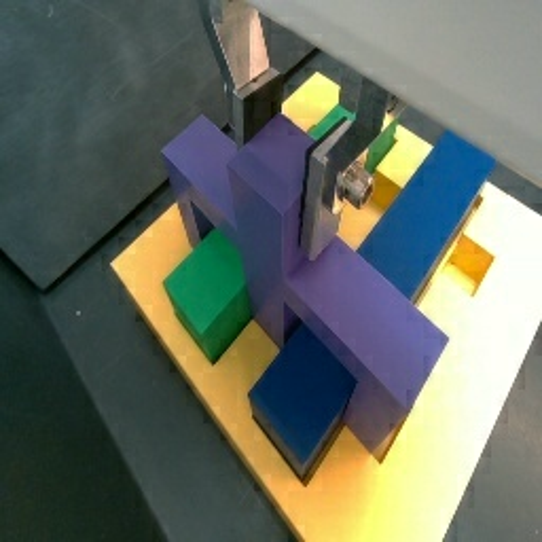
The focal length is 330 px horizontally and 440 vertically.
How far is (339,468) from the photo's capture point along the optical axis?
0.173 metres

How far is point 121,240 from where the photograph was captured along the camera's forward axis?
0.316 meters

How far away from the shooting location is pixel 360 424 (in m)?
0.164

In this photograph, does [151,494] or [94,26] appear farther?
[94,26]

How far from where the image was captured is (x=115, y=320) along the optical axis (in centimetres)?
28.0

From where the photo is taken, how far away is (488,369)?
0.189 metres

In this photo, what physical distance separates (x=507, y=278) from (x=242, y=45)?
20.0cm

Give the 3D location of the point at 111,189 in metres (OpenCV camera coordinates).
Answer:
(-0.145, -0.059, 0.311)

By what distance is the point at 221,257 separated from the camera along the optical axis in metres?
0.200

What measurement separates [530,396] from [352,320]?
0.612 feet

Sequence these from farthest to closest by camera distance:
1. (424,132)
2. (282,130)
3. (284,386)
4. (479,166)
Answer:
1. (424,132)
2. (479,166)
3. (284,386)
4. (282,130)

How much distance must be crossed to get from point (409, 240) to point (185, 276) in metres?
0.134

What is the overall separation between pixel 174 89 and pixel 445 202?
26.4 centimetres

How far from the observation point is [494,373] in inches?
7.41

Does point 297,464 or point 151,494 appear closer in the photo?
point 297,464

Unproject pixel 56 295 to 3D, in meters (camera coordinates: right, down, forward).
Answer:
(-0.187, 0.015, 0.294)

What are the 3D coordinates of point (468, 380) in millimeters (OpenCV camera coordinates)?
(117, 46, 187)

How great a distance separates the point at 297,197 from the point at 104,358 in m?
0.213

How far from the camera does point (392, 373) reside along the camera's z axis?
12.8 centimetres

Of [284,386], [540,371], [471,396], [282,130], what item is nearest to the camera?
[282,130]

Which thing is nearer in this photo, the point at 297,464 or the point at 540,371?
the point at 297,464

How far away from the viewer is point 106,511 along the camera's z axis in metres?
0.188

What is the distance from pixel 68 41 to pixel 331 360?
302 millimetres
